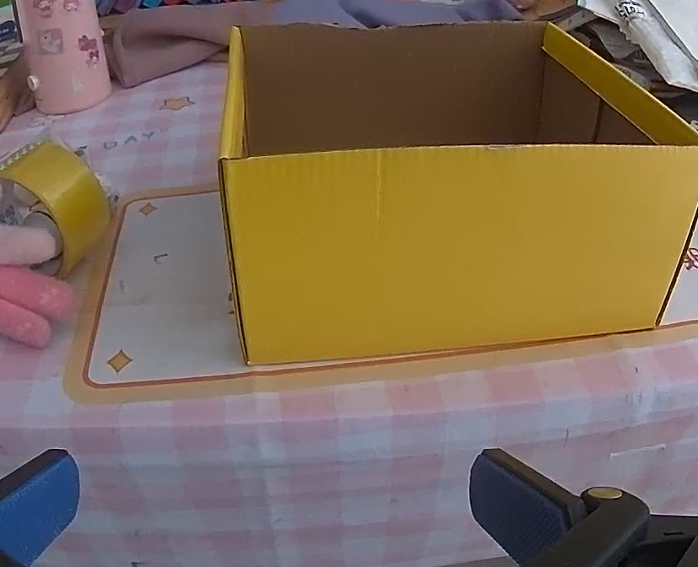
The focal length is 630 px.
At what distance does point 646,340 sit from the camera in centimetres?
33.5

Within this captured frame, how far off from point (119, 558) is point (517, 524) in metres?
0.333

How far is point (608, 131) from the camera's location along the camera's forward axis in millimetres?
371

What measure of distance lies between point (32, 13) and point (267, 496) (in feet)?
1.669

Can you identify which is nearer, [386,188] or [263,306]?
[386,188]

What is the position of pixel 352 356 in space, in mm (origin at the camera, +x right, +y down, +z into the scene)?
(2, 37, 320)

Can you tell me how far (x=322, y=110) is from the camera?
45.3cm

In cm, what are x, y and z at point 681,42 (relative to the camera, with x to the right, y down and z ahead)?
(34.5, -24.4, 54.7)

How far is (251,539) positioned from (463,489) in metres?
0.127

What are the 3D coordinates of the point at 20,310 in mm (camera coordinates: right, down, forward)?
(-178, 14, 311)

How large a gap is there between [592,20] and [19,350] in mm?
681

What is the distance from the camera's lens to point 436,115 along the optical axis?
46.7cm

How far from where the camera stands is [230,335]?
1.101ft

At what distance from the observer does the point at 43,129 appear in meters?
0.565

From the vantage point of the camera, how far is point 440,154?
253mm

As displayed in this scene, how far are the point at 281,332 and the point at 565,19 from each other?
608 millimetres

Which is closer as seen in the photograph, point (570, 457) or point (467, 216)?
point (467, 216)

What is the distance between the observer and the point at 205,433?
289 millimetres

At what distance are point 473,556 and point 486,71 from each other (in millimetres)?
345

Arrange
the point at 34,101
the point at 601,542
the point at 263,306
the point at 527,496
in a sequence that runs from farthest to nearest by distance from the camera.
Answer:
the point at 34,101
the point at 263,306
the point at 527,496
the point at 601,542

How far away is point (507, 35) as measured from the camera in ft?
1.429

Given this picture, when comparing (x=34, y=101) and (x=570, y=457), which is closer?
(x=570, y=457)

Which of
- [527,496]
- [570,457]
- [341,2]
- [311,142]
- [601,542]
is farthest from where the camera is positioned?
[341,2]
